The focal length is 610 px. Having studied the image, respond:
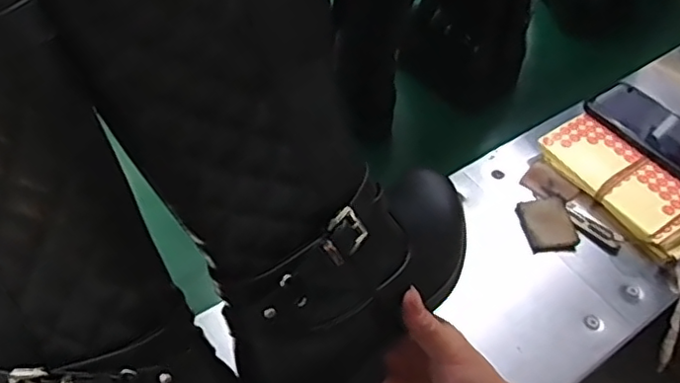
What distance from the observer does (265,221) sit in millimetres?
317

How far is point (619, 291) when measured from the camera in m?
0.600

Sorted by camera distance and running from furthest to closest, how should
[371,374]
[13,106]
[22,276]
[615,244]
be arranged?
[615,244]
[371,374]
[22,276]
[13,106]

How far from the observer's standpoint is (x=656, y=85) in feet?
5.412

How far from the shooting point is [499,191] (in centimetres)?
67.8

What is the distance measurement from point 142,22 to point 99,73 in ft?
0.089

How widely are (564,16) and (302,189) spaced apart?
737mm

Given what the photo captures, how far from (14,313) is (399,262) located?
215 millimetres

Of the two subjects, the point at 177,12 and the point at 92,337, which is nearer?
the point at 177,12

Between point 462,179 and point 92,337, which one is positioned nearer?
point 92,337

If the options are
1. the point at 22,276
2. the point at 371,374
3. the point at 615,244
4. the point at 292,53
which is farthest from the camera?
the point at 615,244

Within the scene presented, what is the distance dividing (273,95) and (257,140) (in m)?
0.025

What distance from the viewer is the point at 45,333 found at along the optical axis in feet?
0.961

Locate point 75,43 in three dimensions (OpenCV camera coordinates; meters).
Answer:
(-0.102, -0.057, 0.233)

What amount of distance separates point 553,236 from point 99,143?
0.500 m

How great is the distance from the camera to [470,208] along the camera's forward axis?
656 mm

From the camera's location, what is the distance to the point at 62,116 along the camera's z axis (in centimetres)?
23.3

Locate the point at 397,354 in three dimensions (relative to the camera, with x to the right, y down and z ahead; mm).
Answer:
(40, 114, 425)

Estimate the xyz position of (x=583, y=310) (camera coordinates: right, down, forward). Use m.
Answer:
(0.234, 0.114, 0.582)

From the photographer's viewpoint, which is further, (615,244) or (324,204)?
(615,244)

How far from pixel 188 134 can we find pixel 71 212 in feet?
0.200

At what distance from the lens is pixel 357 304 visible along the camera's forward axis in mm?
358

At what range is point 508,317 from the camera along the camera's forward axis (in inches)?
22.44
